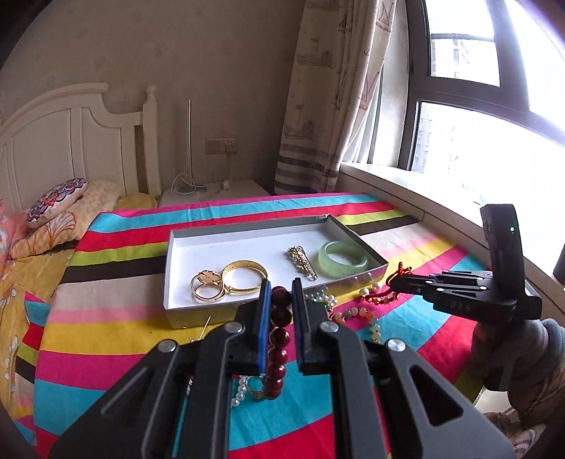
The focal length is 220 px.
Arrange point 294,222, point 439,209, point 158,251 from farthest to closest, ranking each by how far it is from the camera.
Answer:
point 439,209 > point 294,222 > point 158,251

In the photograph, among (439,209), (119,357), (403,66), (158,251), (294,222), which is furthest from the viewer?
(403,66)

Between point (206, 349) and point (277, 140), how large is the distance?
4.180 feet

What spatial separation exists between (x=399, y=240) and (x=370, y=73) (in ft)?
2.085

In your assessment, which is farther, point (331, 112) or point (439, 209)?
point (331, 112)

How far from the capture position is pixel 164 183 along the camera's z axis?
102.7cm

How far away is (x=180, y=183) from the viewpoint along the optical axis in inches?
39.96

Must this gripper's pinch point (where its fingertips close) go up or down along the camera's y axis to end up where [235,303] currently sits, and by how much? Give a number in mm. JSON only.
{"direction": "down", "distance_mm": 35}

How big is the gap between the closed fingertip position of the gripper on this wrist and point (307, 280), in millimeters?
164

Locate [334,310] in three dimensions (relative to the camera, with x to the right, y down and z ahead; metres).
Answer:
(0.064, 0.094, 0.244)

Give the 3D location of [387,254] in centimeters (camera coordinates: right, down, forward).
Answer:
(19.4, 4.0, 36.3)

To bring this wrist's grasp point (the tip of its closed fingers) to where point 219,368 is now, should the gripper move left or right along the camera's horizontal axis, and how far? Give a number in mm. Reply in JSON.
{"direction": "left", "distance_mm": 18}

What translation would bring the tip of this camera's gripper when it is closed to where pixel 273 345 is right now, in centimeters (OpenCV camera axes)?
(-0.4, 2.6, -2.5)

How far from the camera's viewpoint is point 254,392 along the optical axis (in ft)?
0.474

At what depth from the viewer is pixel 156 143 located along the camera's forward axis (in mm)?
896

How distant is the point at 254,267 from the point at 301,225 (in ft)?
0.467

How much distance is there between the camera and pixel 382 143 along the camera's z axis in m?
0.875

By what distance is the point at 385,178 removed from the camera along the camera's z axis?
0.642m

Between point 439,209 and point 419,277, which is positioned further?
point 439,209

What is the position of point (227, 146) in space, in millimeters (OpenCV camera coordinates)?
(-294, -469, 1099)

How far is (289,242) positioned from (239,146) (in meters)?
0.938

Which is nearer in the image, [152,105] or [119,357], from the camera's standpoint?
[119,357]

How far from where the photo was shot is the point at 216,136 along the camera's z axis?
1.049 meters

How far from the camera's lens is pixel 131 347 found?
16.2cm

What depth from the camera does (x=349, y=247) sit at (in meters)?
0.343

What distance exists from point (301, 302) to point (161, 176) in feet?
3.813

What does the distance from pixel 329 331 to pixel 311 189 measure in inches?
37.88
